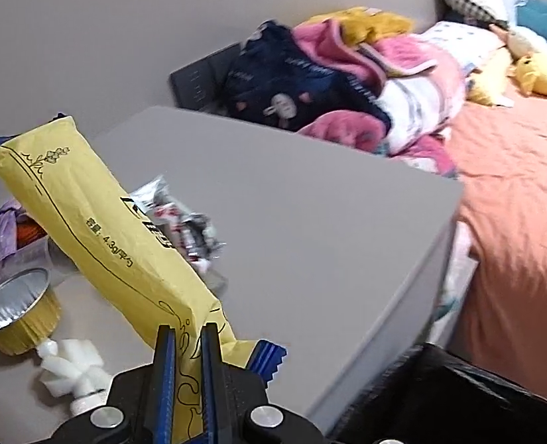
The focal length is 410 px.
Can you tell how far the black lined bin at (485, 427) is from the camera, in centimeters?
About 30.8 cm.
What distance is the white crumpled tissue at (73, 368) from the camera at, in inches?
About 9.3 in.
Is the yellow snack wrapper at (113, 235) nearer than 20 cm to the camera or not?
Yes.
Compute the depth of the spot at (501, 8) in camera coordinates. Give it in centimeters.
About 134.0 cm.
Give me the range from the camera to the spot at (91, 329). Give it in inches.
About 11.5 in.
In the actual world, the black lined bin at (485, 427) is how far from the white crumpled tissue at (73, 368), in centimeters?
About 35.6 cm.
